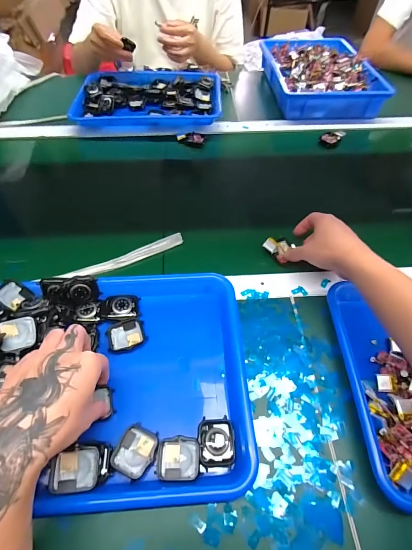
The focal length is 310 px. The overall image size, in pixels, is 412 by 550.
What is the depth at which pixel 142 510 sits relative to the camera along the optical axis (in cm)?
29.7

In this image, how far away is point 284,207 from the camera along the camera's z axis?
118.8cm

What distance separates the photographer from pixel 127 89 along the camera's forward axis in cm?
72.3

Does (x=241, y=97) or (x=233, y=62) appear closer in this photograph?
(x=233, y=62)

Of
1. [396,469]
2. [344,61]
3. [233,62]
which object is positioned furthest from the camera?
[233,62]

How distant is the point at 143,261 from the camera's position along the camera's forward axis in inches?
18.49

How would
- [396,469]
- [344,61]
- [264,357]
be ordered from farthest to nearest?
1. [344,61]
2. [264,357]
3. [396,469]

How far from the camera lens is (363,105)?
684mm

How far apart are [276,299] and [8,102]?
0.752 m

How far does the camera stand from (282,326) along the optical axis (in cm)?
40.7

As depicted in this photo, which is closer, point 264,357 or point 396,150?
point 264,357

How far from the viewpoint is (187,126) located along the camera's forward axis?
2.182ft

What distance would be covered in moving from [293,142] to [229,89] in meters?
0.255

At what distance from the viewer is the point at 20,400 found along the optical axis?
0.236 metres

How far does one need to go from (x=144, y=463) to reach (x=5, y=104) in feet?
2.613

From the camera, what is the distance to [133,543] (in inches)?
11.20

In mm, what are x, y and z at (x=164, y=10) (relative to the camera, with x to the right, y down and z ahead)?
(-111, -711, 831)

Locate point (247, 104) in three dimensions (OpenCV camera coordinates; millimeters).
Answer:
(159, -649, 1173)

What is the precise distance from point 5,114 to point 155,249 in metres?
0.560

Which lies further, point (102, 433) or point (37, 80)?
point (37, 80)

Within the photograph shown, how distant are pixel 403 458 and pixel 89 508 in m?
0.302

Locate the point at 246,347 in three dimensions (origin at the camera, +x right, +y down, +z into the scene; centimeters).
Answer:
(5.0, 9.1, 38.7)

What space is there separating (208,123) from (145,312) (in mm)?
465
